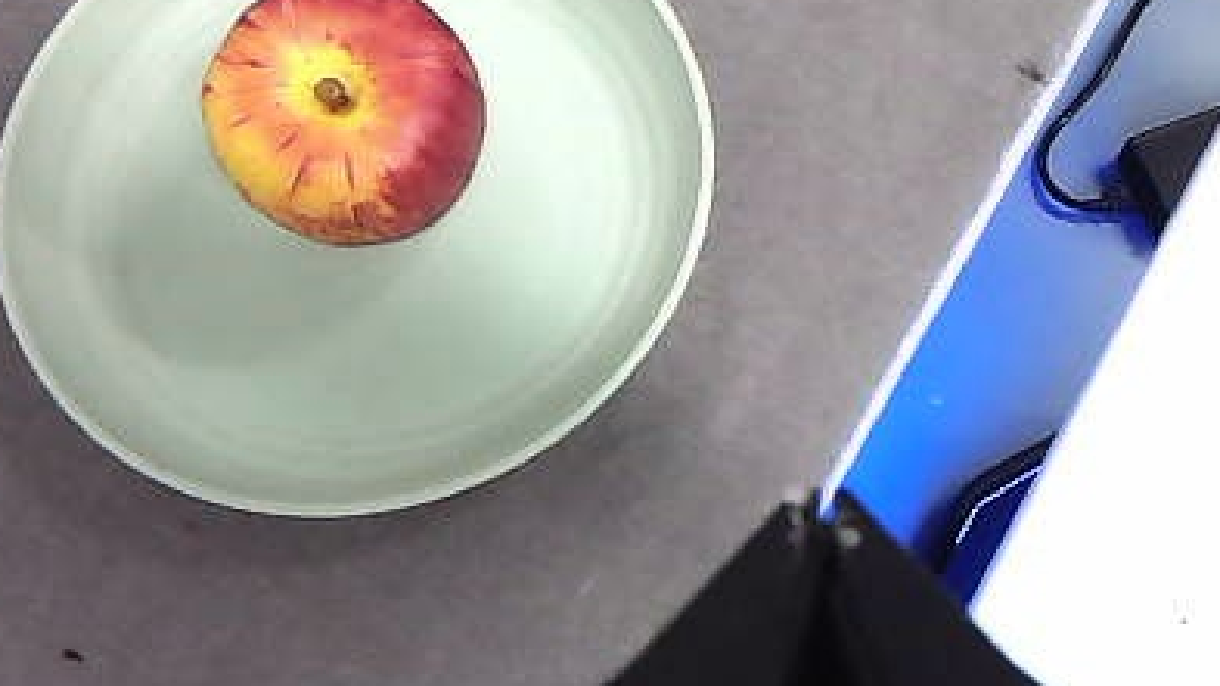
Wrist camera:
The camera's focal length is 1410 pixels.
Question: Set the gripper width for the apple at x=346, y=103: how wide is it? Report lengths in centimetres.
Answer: That'd be about 7.0cm.

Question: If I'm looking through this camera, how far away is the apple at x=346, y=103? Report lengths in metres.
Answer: I'd say 0.361m.

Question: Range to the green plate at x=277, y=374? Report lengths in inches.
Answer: The green plate at x=277, y=374 sits about 15.6in away.

